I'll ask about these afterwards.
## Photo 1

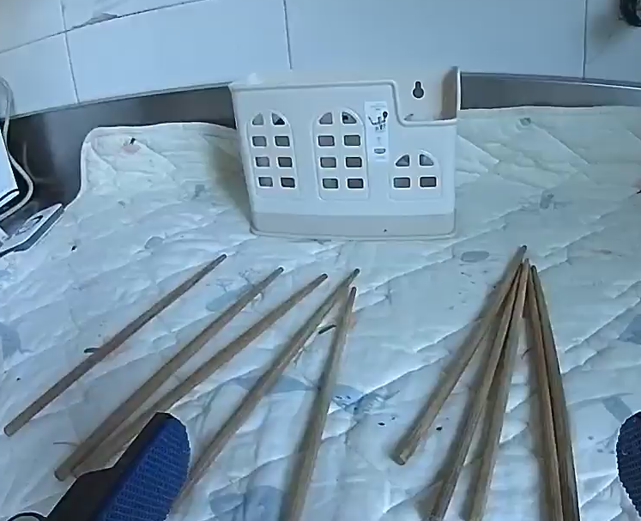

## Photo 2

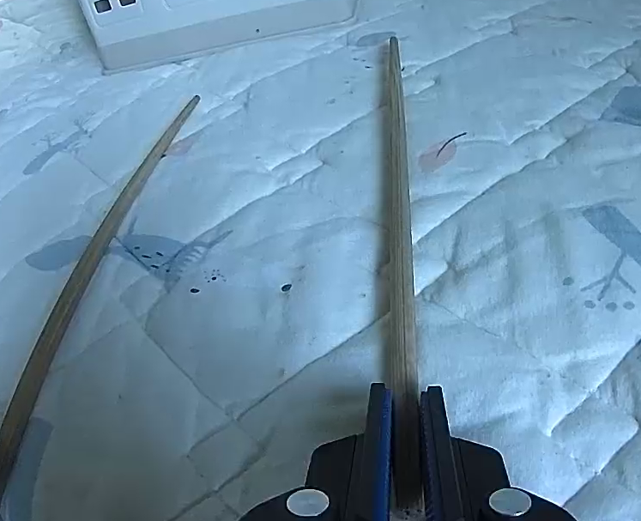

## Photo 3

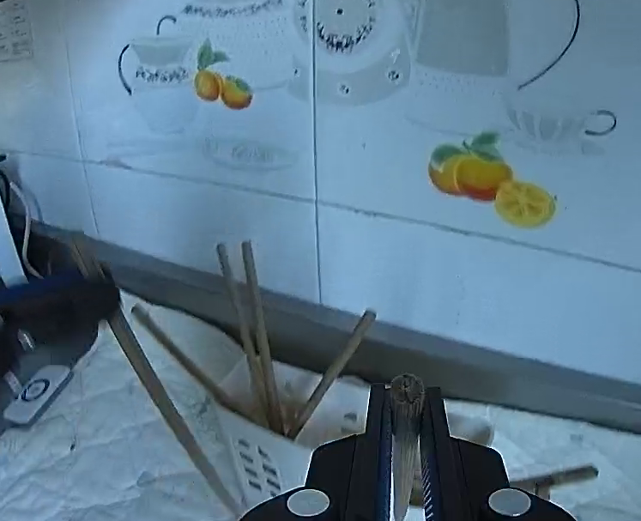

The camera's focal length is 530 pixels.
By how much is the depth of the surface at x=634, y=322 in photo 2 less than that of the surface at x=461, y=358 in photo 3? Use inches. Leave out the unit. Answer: 12.5
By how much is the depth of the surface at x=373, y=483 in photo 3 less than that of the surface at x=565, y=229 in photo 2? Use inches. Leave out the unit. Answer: 2.8
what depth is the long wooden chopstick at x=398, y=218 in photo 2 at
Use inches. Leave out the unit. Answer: 6.8
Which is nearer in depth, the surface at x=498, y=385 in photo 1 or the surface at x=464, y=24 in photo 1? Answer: surface at x=498, y=385 in photo 1
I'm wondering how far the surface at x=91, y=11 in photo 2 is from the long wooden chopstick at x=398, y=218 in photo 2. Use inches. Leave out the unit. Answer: 11.5
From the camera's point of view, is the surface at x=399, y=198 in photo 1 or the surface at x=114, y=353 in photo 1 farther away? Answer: surface at x=399, y=198 in photo 1
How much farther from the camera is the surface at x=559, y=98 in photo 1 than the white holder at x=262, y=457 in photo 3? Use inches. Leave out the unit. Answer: 5.2
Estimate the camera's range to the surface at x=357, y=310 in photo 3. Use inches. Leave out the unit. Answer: 19.5
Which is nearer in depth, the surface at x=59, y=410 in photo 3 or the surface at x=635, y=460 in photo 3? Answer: surface at x=635, y=460 in photo 3
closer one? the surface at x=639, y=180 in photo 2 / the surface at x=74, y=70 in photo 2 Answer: surface at x=639, y=180 in photo 2
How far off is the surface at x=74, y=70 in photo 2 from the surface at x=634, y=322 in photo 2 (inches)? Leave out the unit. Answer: 16.9
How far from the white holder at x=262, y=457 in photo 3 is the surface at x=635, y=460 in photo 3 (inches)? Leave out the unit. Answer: 12.4
